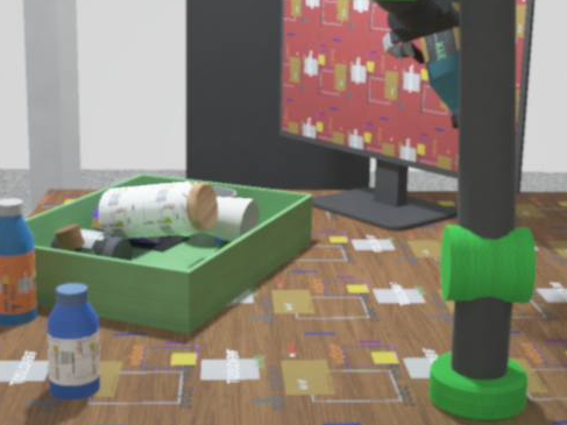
how far away is the jar at pixel (158, 210) from the camera in this shot
A: 2.092 meters
B: 1.239 meters
C: 0.734 meters
B
Please tell me the depth of pixel (392, 374) as seen from the camera.
A: 0.379 meters
B: 1.684 meters
C: 1.025 meters
D: 0.623 meters
C
What's the distance from my viewpoint to the bottle at pixel (73, 345)?
A: 0.939 meters
B: 1.536 meters
C: 4.108 meters
D: 2.512 meters
A
Who is nearer to the camera, the cylinder at pixel (70, 238) or pixel (83, 381)?
A: the cylinder at pixel (70, 238)
B: pixel (83, 381)
B
Depth estimate for pixel (419, 119), please.
A: 1.558 meters
B: 1.034 meters
A
Using depth, how far is the jar at pixel (158, 210) from the cylinder at pixel (70, 238)?
A: 0.064 meters
B: 0.035 meters
C: 0.117 meters
C
0.57 meters: is pixel (22, 262) farther than that from the camera?
A: No
B: Yes
B
